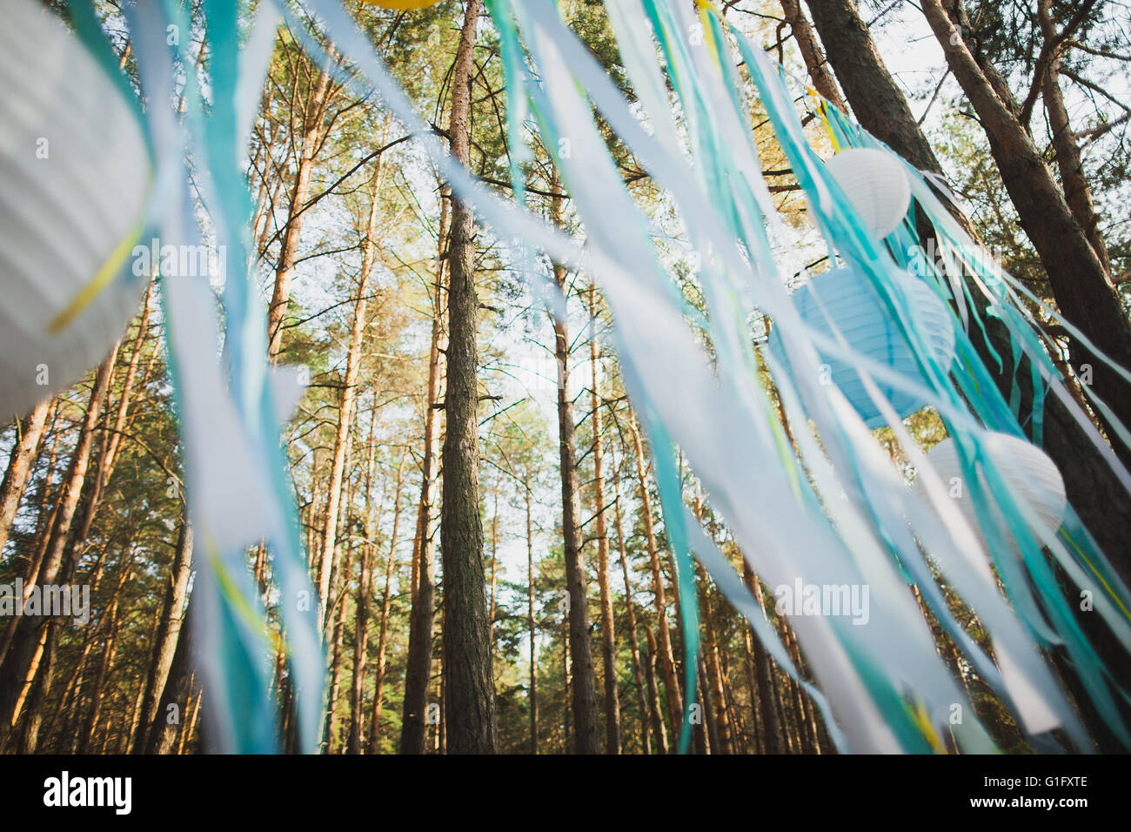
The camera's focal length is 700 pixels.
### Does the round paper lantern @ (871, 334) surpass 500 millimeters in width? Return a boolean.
False

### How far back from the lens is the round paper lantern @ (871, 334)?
About 1394 millimeters.

